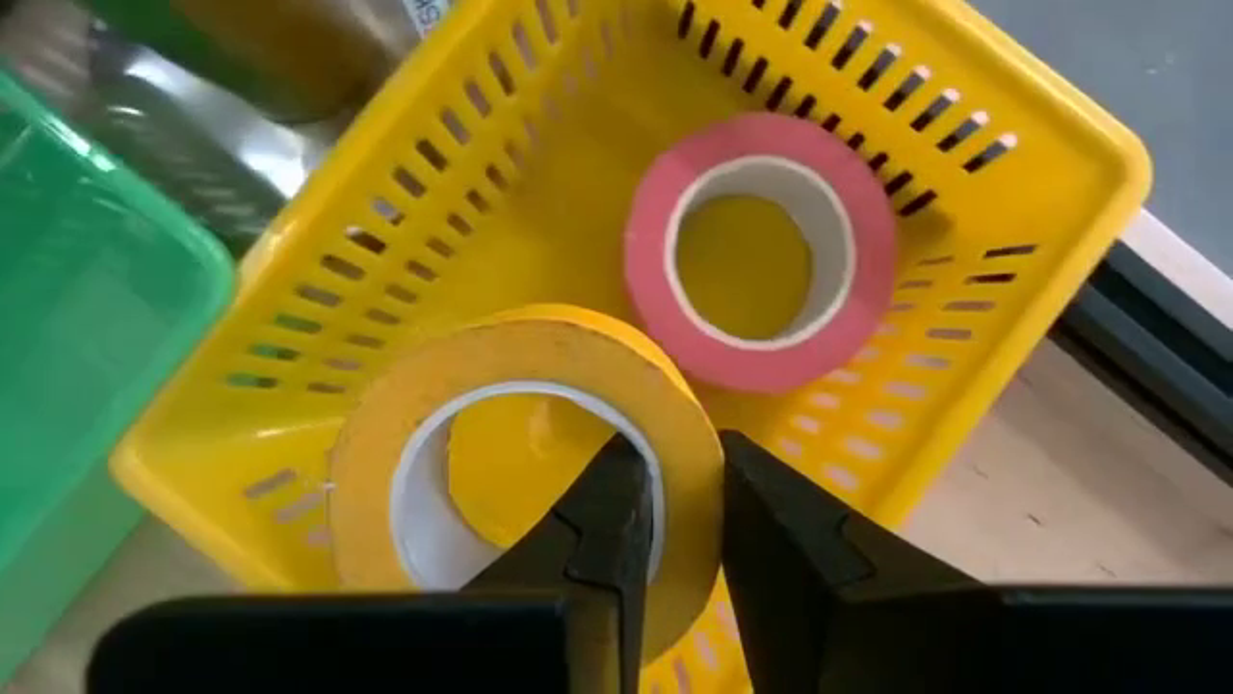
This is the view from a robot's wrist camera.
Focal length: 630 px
> Suppose you skip the yellow tape roll located at (x=546, y=349) except when it is farther from the camera than the pink tape roll located at (x=767, y=157). Do you skip the yellow tape roll located at (x=546, y=349)?
yes
> Suppose the yellow tape roll located at (x=546, y=349) is pushed on its right side, camera view. Does it slide toward the pink tape roll located at (x=767, y=157)?
no
> In image pixels, stepping by dx = x of the pink tape roll located at (x=767, y=157) minus x of the yellow tape roll located at (x=546, y=349) moves you which way, right or left?
right
> If depth is the z coordinate along the optical axis, pointing away from the lens, is the depth of the yellow tape roll located at (x=546, y=349) lower than that of the pink tape roll located at (x=767, y=157)?
yes
